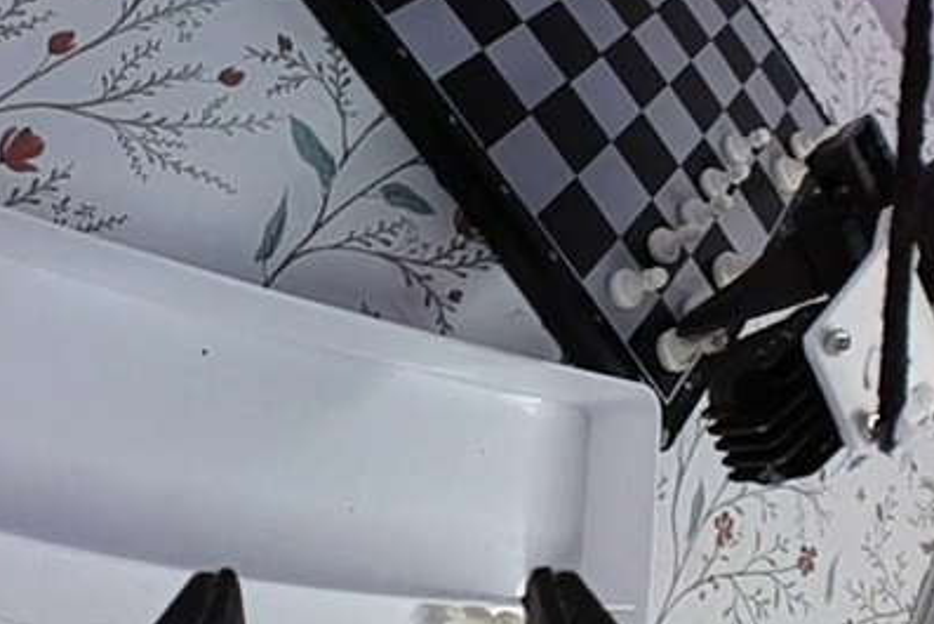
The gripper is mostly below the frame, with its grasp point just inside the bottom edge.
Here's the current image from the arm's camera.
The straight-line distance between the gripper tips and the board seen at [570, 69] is 0.284 m.
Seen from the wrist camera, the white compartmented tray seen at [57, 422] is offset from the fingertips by 0.094 m left.
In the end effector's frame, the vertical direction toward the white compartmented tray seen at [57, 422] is down.
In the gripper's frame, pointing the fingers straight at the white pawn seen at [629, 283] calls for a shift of 0.096 m right and 0.075 m down.
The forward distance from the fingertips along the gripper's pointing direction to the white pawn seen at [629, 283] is 0.202 m.
